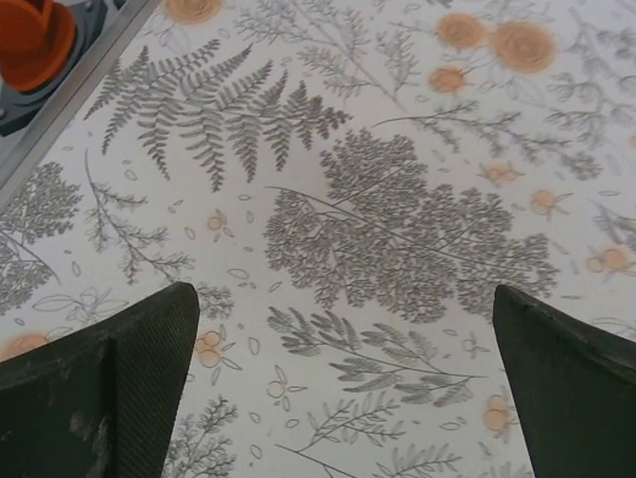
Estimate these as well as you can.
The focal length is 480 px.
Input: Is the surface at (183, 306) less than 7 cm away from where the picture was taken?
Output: No.
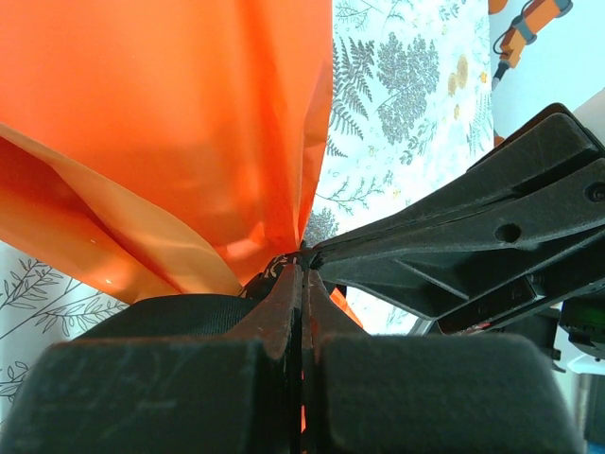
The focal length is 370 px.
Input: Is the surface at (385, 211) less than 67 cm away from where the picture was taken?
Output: Yes.
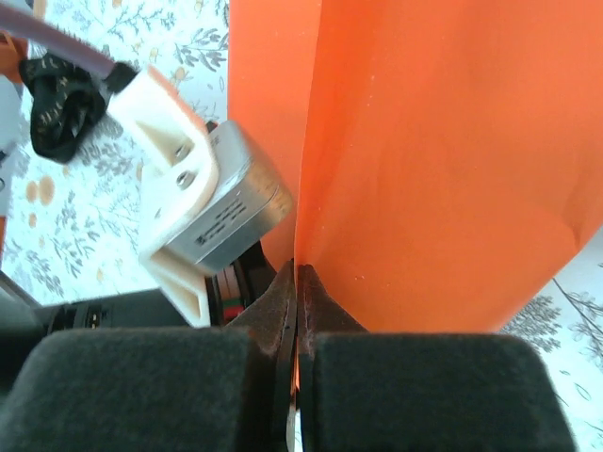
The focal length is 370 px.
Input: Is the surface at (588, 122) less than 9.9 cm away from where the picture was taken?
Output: No.
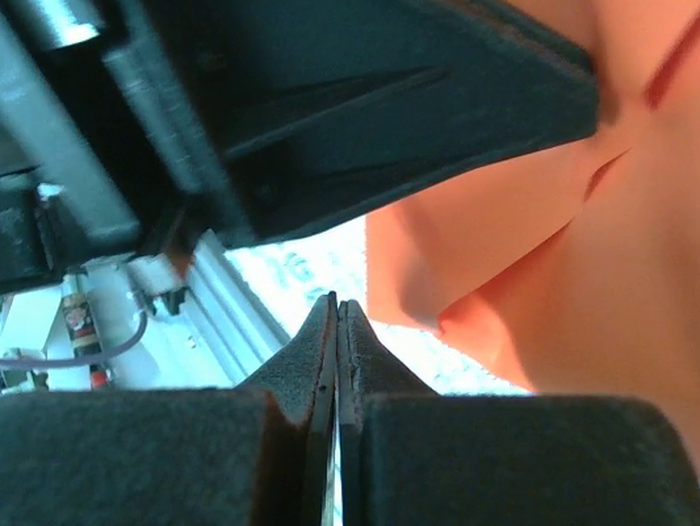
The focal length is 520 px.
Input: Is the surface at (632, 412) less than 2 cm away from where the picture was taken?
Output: No.
